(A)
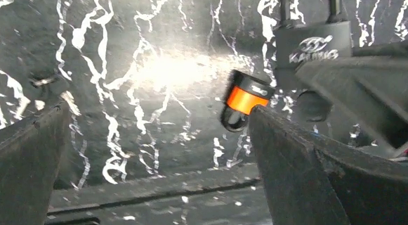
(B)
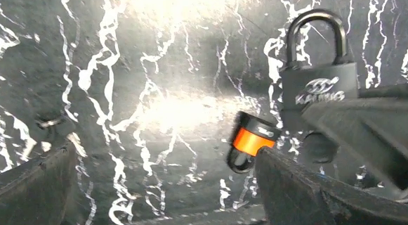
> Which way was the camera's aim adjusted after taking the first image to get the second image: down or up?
up
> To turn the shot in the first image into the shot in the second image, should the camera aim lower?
no
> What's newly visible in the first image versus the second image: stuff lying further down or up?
down
